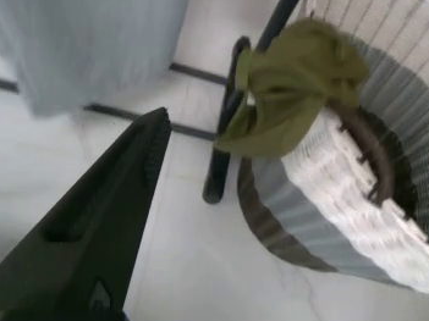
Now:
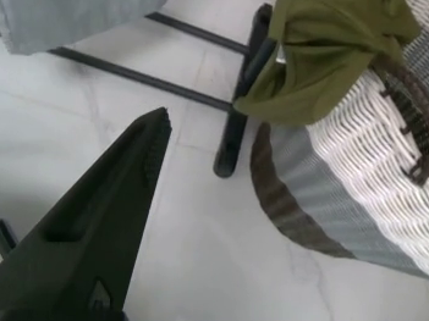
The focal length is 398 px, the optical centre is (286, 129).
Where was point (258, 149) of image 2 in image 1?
[242, 178]
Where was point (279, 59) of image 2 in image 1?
[249, 101]
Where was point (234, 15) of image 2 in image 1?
[213, 49]
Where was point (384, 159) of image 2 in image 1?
[347, 185]
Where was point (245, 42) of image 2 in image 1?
[225, 73]
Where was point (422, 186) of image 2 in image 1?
[380, 207]
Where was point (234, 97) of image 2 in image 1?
[218, 126]
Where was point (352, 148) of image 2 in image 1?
[319, 176]
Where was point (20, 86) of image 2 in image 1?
[17, 133]
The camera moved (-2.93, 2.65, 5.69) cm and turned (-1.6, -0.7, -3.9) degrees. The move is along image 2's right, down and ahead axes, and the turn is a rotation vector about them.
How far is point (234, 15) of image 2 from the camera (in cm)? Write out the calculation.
Match in image 1: (213, 49)
Lens distortion: small
Corrected for the turn = (213, 49) rotated by (1.6, 0.7, 3.9) degrees = (224, 33)
Shift in y = 33 - 15 = 18 px
Pixels from centre = 33 - 129 = -96 px
Depth = (focal length · move down - pixels from centre · move ahead) / shift = (398 · 2.65 - (-96) · 5.69) / 18 = (1054.7 - (-546.24)) / 18 = 1600.94 / 18 = 88.9 cm
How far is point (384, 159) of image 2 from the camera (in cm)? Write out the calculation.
Match in image 1: (347, 185)
Lens distortion: small
Corrected for the turn = (347, 185) rotated by (1.6, 0.7, 3.9) degrees = (348, 178)
Shift in x = 348 - 384 = -36 px
Pixels from centre = 348 - 286 = 62 px
Depth = (focal length · move right - pixels from centre · move ahead) / shift = (398 · (-2.93) - 62 · 5.69) / (-36) = (-1166.14 - 352.78) / (-36) = -1518.92 / (-36) = 42.2 cm
